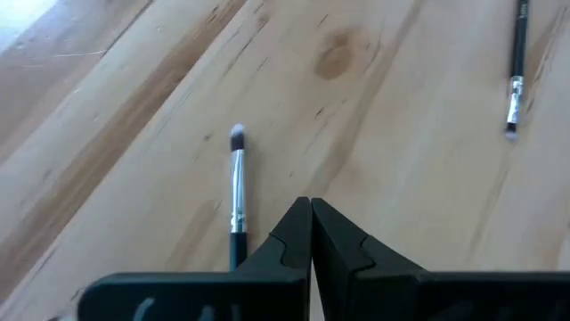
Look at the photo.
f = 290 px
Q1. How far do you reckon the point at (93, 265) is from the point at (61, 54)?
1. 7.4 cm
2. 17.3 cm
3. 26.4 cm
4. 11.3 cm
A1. 4. 11.3 cm

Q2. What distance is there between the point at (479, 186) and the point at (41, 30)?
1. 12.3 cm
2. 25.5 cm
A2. 2. 25.5 cm

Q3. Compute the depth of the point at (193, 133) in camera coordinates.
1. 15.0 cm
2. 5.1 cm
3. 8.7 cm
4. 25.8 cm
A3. 1. 15.0 cm

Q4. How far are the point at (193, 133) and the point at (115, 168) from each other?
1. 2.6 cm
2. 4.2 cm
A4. 2. 4.2 cm

